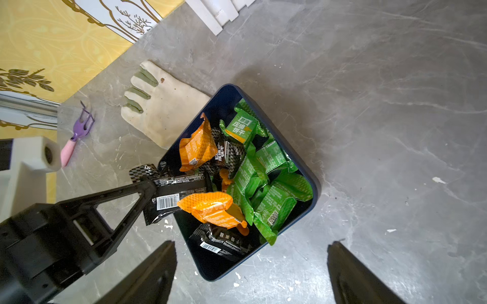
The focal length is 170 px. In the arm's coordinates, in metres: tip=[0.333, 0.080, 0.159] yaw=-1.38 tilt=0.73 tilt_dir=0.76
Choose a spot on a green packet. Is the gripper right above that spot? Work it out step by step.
Green packet: at (291, 188)
Spot straight below the gripper: (290, 213)
Error right in the picture ≈ -0.001 m
Error up in the picture ≈ 0.026 m
Picture right, in the arm's axes = (cos(yaw), sin(yaw)) = (cos(-1.38), sin(-1.38)) = (0.190, -0.982)
Picture up, in the arm's axes = (-sin(yaw), cos(yaw)) = (0.982, 0.190)
Move = error right × picture right + error up × picture up = -0.001 × (0.190, -0.982) + 0.026 × (0.982, 0.190) = (0.025, 0.006) m
New position = tip + move = (0.333, 0.080) + (0.025, 0.006) = (0.358, 0.086) m
Length of the move = √(0.025² + 0.006²) = 0.026 m
Lined up (within 0.02 m)? 0.026 ≥ 0.02, so no
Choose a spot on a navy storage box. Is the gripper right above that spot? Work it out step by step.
Navy storage box: at (213, 266)
Spot straight below the gripper: (290, 213)
Error right in the picture ≈ -0.106 m
Error up in the picture ≈ -0.075 m
Picture right, in the arm's axes = (cos(yaw), sin(yaw)) = (cos(-1.38), sin(-1.38)) = (0.190, -0.982)
Picture up, in the arm's axes = (-sin(yaw), cos(yaw)) = (0.982, 0.190)
Move = error right × picture right + error up × picture up = -0.106 × (0.190, -0.982) + (-0.075) × (0.982, 0.190) = (-0.094, 0.090) m
New position = tip + move = (0.333, 0.080) + (-0.094, 0.090) = (0.239, 0.170) m
Length of the move = √((-0.094)² + 0.090²) = 0.130 m
Lined up (within 0.02 m)? 0.130 ≥ 0.02, so no
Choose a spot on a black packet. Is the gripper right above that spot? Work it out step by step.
Black packet: at (213, 238)
Spot straight below the gripper: (290, 213)
Error right in the picture ≈ -0.095 m
Error up in the picture ≈ -0.036 m
Picture right, in the arm's axes = (cos(yaw), sin(yaw)) = (cos(-1.38), sin(-1.38)) = (0.190, -0.982)
Picture up, in the arm's axes = (-sin(yaw), cos(yaw)) = (0.982, 0.190)
Move = error right × picture right + error up × picture up = -0.095 × (0.190, -0.982) + (-0.036) × (0.982, 0.190) = (-0.053, 0.086) m
New position = tip + move = (0.333, 0.080) + (-0.053, 0.086) = (0.280, 0.166) m
Length of the move = √((-0.053)² + 0.086²) = 0.101 m
Lined up (within 0.02 m)? 0.101 ≥ 0.02, so no
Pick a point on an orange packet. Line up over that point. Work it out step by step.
Orange packet: at (198, 149)
Spot straight below the gripper: (290, 213)
Error right in the picture ≈ -0.123 m
Error up in the picture ≈ 0.073 m
Picture right, in the arm's axes = (cos(yaw), sin(yaw)) = (cos(-1.38), sin(-1.38)) = (0.190, -0.982)
Picture up, in the arm's axes = (-sin(yaw), cos(yaw)) = (0.982, 0.190)
Move = error right × picture right + error up × picture up = -0.123 × (0.190, -0.982) + 0.073 × (0.982, 0.190) = (0.048, 0.135) m
New position = tip + move = (0.333, 0.080) + (0.048, 0.135) = (0.381, 0.215) m
Length of the move = √(0.048² + 0.135²) = 0.143 m
Lined up to begin with (within 0.02 m)? 0.143 ≥ 0.02, so no
